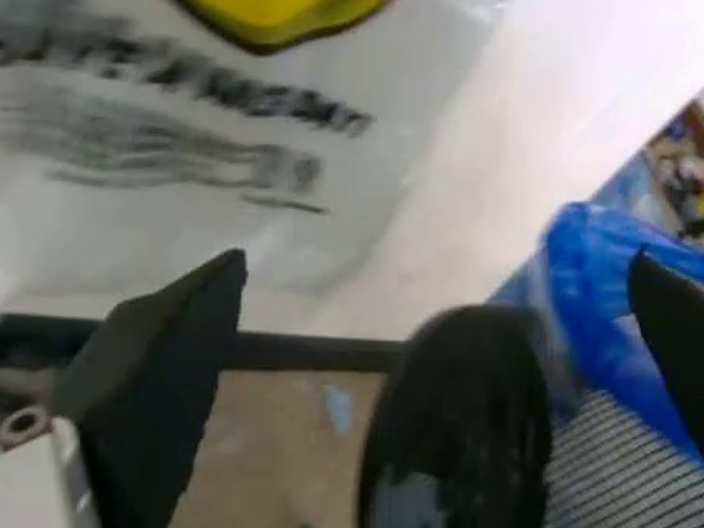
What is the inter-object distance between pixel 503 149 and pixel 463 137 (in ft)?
0.18

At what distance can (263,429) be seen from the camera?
0.53 metres

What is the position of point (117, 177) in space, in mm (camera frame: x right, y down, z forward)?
(-112, -31, 248)

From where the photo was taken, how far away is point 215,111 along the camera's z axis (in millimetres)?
253

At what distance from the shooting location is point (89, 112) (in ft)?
0.72

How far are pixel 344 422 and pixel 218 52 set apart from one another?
43.3 centimetres

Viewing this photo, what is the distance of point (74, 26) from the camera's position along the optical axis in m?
0.20

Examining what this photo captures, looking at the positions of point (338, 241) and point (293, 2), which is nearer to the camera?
point (293, 2)

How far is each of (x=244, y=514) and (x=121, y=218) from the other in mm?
289

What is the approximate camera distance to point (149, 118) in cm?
23.7

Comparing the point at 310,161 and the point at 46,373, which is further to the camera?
the point at 46,373

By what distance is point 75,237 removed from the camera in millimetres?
257

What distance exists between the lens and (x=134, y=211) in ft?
0.87

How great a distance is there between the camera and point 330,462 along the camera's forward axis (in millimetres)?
566

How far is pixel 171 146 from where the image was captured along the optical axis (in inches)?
9.97

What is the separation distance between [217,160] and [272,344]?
28.5 centimetres

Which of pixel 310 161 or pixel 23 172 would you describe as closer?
pixel 23 172

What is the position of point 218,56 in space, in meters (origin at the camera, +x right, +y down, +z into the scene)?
(-0.061, -0.072, 0.235)

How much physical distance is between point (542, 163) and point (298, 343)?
296 millimetres

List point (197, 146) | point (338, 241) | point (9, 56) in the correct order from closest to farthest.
1. point (9, 56)
2. point (197, 146)
3. point (338, 241)

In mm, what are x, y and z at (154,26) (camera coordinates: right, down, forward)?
(-81, -73, 211)

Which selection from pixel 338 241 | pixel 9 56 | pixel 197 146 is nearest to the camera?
pixel 9 56

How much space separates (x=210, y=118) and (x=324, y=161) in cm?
8.2
